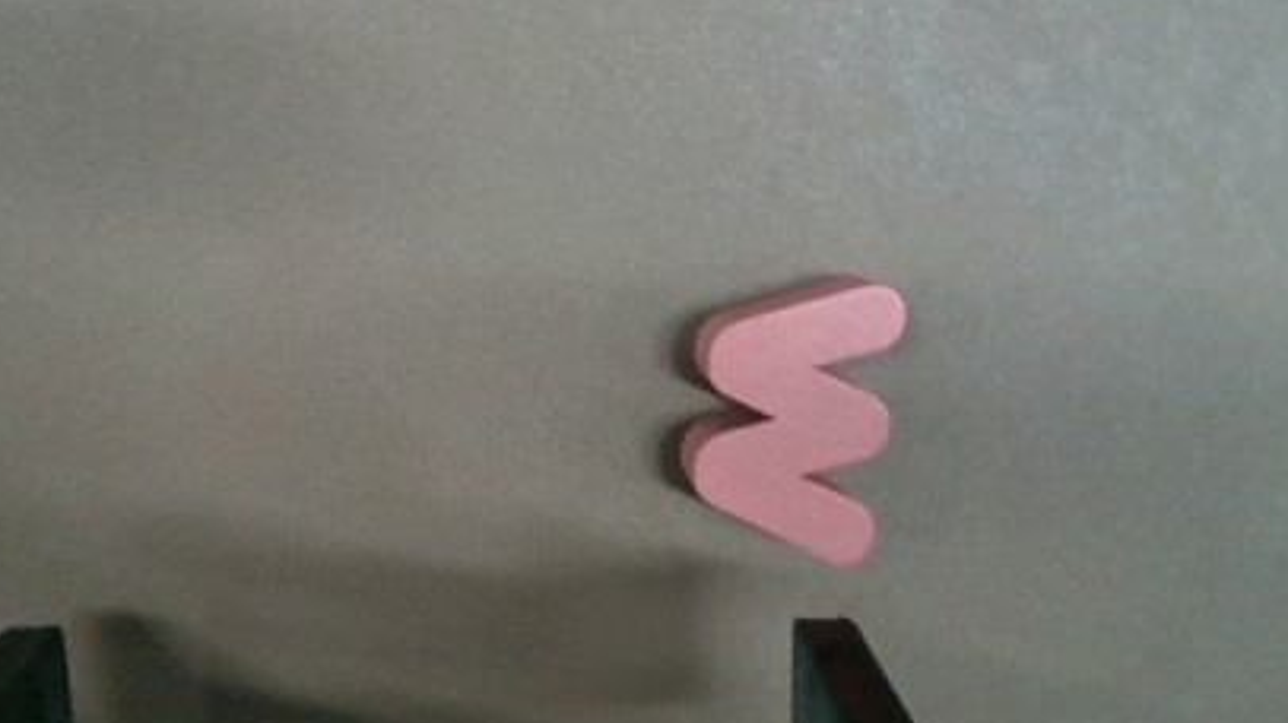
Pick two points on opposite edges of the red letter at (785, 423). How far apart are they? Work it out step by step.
True span ~ 3.2 cm
Endpoints: (770, 532), (805, 288)
Span in pixels = sqrt((805 - 770)**2 + (532 - 288)**2) = 246 px
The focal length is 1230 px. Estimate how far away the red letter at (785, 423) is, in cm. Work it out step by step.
Distance from the camera = focal length * true span / span in pixels = 1230 * 3.2 / 246 = 16.0 cm
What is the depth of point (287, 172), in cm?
15.5
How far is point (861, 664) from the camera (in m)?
0.133
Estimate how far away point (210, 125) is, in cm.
15.4
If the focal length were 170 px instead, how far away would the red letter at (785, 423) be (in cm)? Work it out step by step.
Distance from the camera = focal length * true span / span in pixels = 170 * 3.2 / 246 = 2.2 cm
